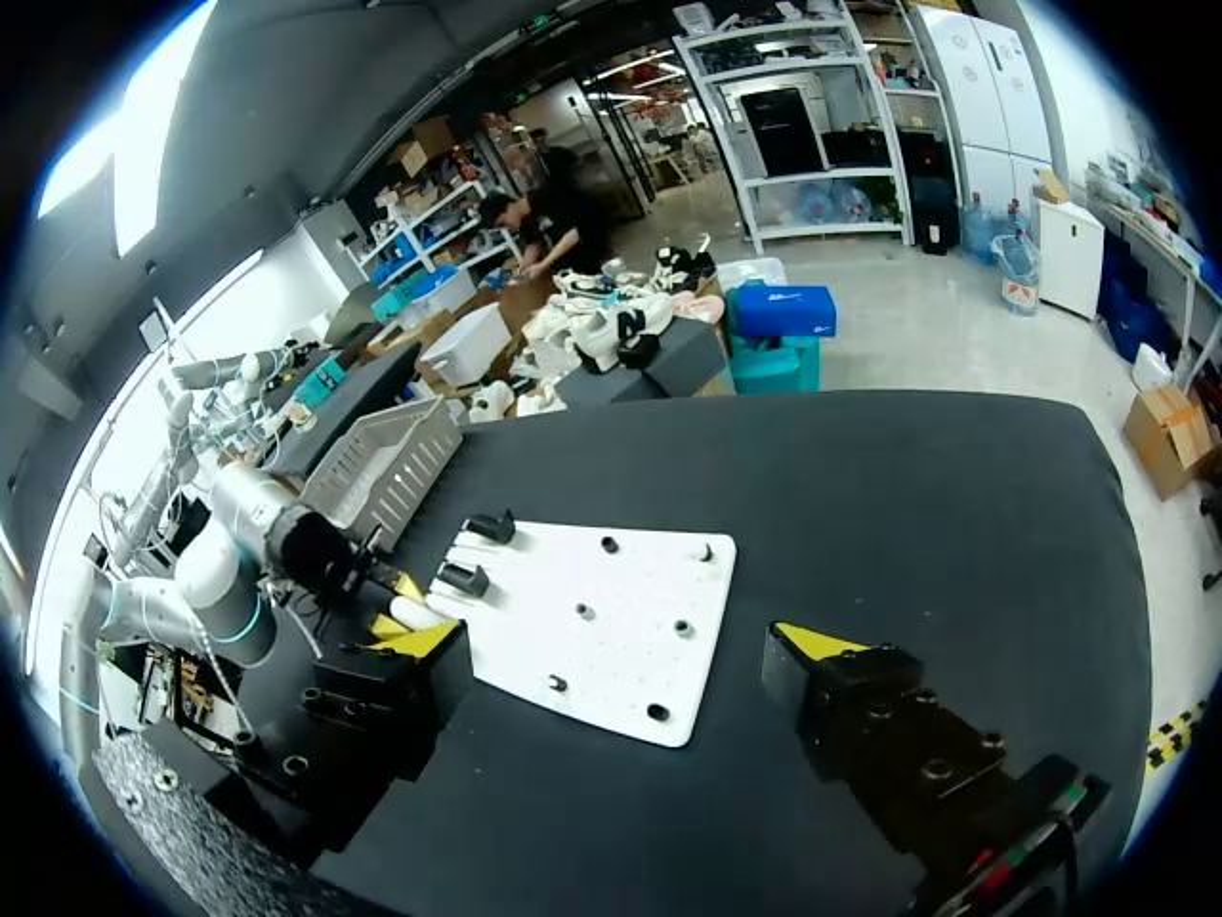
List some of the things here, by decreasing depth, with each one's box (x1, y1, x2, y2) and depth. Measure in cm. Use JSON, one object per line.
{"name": "white plastic bin", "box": [414, 269, 475, 317], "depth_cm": 241.3}
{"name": "white plastic bin", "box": [420, 304, 510, 388], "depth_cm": 168.7}
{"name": "blue box", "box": [737, 285, 836, 338], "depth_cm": 112.7}
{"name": "white shoe", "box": [571, 309, 621, 373], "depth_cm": 78.1}
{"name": "gray plastic basket", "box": [302, 397, 462, 550], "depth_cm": 68.1}
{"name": "black plastic clip", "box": [437, 562, 491, 598], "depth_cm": 33.0}
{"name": "white pegboard", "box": [428, 522, 737, 747], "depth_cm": 28.6}

